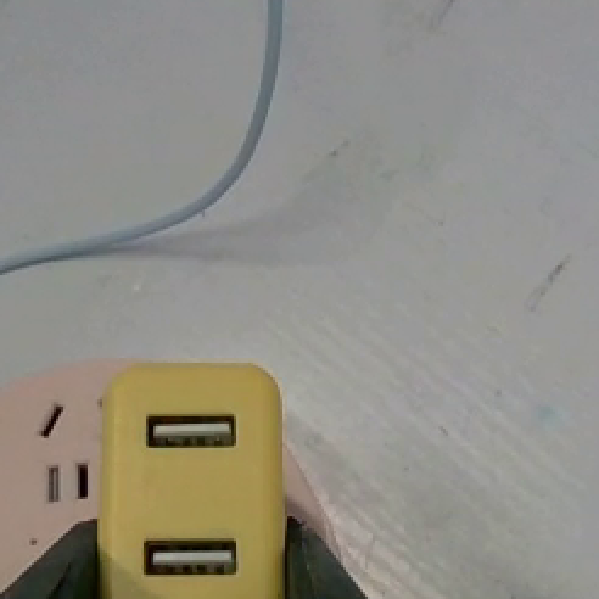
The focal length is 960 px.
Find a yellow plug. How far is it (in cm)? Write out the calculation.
Pixel: (191, 429)
Opposite edges: (101, 516), (283, 516)
Apparent size = 283 - 101 = 182 px
True size ≈ 2.4 cm
Depth = focal length × true size / apparent size = 960 × 2.4 / 182 = 12.7 cm
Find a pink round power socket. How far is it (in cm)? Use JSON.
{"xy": [28, 466], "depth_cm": 20.6}
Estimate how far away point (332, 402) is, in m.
0.23
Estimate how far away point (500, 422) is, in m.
0.22
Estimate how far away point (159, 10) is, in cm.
27.4
